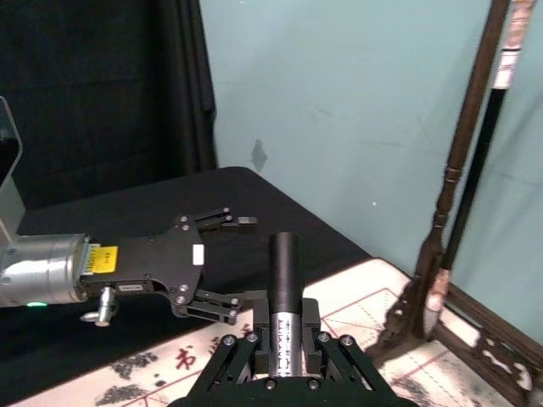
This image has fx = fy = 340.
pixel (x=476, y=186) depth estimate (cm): 21.7
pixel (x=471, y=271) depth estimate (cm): 36.4
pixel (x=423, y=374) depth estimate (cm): 31.9
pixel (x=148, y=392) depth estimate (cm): 31.0
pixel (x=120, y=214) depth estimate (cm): 61.7
